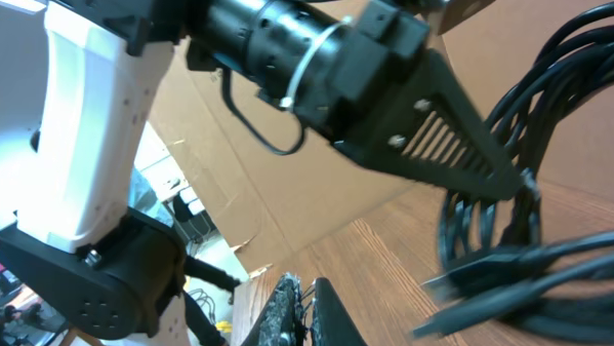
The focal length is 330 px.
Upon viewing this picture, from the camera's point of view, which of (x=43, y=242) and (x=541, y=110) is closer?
(x=541, y=110)

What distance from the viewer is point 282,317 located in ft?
0.226

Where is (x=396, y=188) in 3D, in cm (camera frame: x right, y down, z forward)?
(27.6, 4.7, 102.5)

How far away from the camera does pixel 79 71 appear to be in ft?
0.665

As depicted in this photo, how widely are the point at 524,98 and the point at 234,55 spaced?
157mm

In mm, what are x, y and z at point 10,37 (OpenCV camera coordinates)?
(-2846, -1302, 3208)

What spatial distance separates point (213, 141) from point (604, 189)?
838mm

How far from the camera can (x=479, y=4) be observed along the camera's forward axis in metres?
0.183

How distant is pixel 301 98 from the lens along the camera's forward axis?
0.557 ft

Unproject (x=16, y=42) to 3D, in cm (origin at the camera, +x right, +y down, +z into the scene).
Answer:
(-280.9, -126.2, 323.0)

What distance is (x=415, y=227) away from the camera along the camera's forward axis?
824 millimetres

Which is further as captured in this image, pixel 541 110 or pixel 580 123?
pixel 580 123

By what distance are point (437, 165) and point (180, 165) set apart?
79.6 cm

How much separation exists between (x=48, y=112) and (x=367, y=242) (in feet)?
2.492

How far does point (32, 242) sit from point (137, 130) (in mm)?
121

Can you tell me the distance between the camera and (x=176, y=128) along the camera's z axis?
83.5cm

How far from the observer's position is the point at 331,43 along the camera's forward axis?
6.52 inches

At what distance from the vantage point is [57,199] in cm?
24.5

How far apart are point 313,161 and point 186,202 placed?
0.690m

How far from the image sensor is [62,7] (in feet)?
0.609

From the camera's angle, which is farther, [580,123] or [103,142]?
[580,123]

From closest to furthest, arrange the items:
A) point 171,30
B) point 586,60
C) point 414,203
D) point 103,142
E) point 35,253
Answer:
point 586,60 → point 171,30 → point 103,142 → point 35,253 → point 414,203

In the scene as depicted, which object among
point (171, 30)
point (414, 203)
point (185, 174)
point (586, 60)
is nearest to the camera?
point (586, 60)
